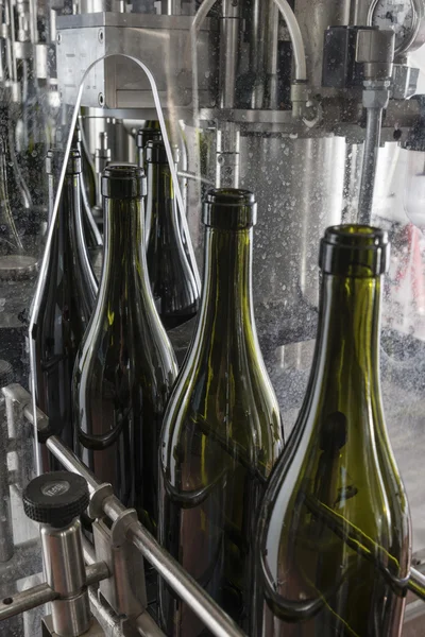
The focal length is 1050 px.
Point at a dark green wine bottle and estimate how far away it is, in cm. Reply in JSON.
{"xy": [220, 429], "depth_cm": 62.9}
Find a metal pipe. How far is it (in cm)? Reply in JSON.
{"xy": [370, 164], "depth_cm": 71.7}
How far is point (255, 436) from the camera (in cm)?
62.9
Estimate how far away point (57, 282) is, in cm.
76.8
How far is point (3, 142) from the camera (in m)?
0.70
